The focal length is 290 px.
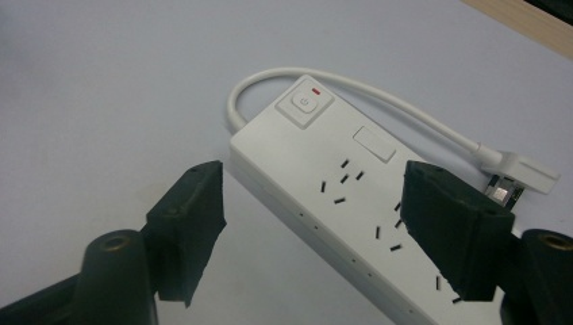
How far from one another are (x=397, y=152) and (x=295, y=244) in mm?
96

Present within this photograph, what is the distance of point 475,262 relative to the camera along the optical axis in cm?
7.0

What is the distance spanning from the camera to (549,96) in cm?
27.1

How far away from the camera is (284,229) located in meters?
0.20

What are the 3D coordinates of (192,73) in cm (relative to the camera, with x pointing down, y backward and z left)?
(-7.6, -25.2, 8.0)

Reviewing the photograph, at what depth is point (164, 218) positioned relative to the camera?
0.218 ft

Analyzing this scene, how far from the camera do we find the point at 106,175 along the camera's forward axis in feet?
0.69

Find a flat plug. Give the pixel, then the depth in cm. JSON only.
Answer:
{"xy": [516, 168], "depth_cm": 19.8}

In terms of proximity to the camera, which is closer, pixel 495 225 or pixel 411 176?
pixel 495 225

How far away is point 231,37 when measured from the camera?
0.894 feet

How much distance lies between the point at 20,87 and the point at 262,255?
0.24 metres

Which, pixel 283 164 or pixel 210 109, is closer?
pixel 283 164

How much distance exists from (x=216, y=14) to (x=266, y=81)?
95mm

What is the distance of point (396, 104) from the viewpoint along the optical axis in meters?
0.22

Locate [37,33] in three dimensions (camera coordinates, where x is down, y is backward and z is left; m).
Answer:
(-0.114, -0.259, 0.221)

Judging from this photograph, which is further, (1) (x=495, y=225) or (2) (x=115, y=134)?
(2) (x=115, y=134)

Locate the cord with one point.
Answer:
[380,95]

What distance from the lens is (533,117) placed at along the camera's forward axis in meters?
0.26

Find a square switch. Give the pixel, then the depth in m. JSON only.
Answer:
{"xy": [306, 104], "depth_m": 0.214}

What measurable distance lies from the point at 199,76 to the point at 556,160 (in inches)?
12.17
